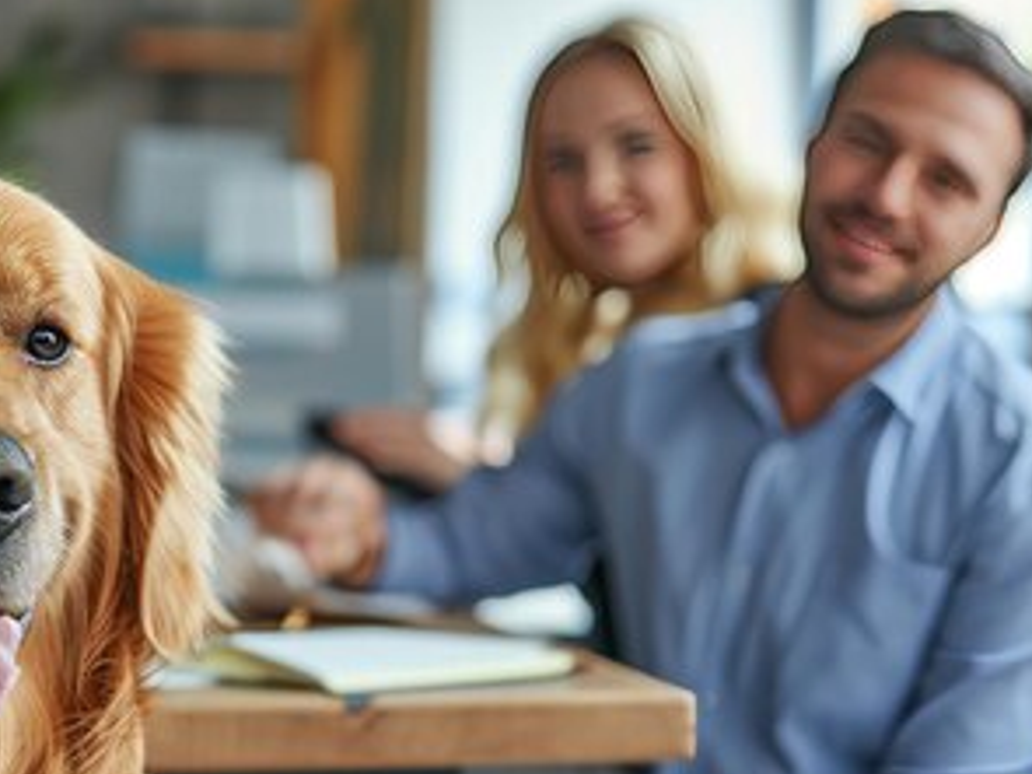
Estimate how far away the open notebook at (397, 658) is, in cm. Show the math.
Opposite edges: (225, 665), (563, 648)
Actual span ≈ 22.4 cm
Apparent span = √((563 - 225)² + (665 - 648)²) = 338 px
Focal length ≈ 2360 px
Distance = focal length × actual span / apparent span = 2360 × 22.4 / 338 = 156.4 cm
